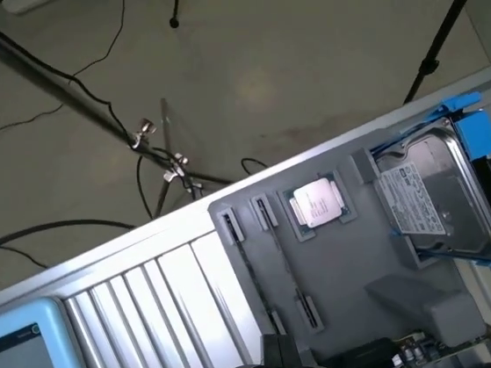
[request] Of the two, the processor chip at [316, 202] and the hard drive, which one is farther back?
[reply] The processor chip sits farther back.
[request] Width of the processor chip at [316, 202] please. I need it in mm.
[reply] My estimate is 50 mm.
